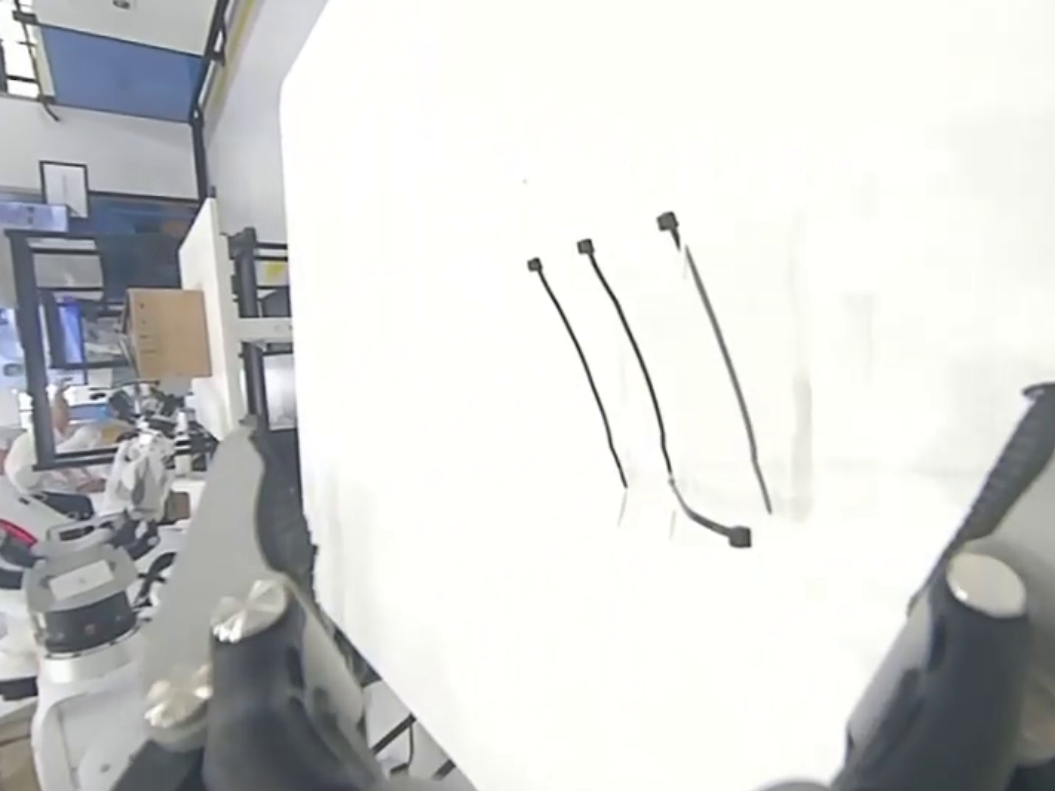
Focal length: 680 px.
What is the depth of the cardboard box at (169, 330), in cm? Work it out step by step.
Physical size ≈ 21.9 cm
Opposite edges: (167, 289), (172, 378)
Size in the image = sqrt((172 - 167)^2 + (378 - 289)^2) = 89 px
Depth = focal length * physical size / size in the image = 680 * 21.9 / 89 = 167.3 cm
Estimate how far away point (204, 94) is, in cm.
454.7
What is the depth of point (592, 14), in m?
0.27
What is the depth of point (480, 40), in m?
0.35
